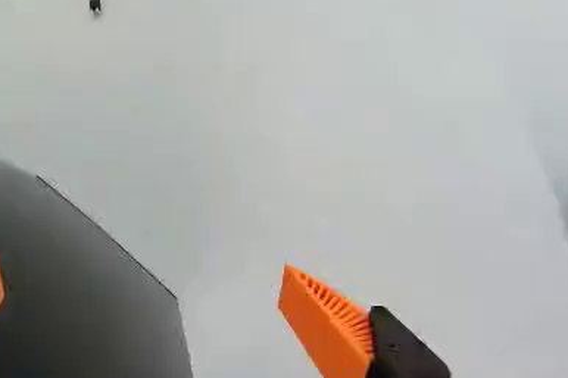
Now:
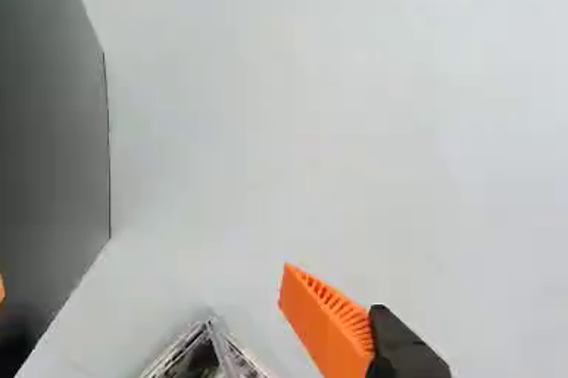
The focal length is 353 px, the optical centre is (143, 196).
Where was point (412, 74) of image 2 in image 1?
[342, 142]
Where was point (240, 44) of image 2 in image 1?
[170, 147]
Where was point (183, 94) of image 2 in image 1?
[125, 205]
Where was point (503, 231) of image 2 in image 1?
[473, 278]
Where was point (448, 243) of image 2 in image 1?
[419, 301]
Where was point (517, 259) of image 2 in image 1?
[494, 303]
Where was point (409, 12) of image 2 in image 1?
[325, 85]
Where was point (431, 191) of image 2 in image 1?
[390, 253]
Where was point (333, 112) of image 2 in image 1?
[273, 194]
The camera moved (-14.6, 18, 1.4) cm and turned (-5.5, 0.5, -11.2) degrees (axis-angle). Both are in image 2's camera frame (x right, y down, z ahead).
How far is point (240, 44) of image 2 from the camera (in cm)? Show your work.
Same point in image 1: (170, 147)
Lens distortion: small
Corrected for the turn = (170, 147) rotated by (5.5, -0.5, 11.2) degrees = (180, 118)
Disparity in y = 118 − 44 = 74 px
Pixels from centre = 118 − 196 = -78 px
Depth = (focal length × move down − pixels from centre × move ahead) / disparity = (353 × 18 − (-78) × 1.4) / 74 = (6354 − (-109.2)) / 74 = 6463.2 / 74 = 87.3 cm
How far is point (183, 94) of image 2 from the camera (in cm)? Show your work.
Same point in image 1: (125, 205)
Lens distortion: small
Corrected for the turn = (125, 205) rotated by (5.5, -0.5, 11.2) degrees = (124, 167)
Disparity in y = 167 − 94 = 73 px
Pixels from centre = 167 − 196 = -29 px
Depth = (focal length × move down − pixels from centre × move ahead) / disparity = (353 × 18 − (-29) × 1.4) / 73 = (6354 − (-40.6)) / 73 = 6394.6 / 73 = 87.6 cm
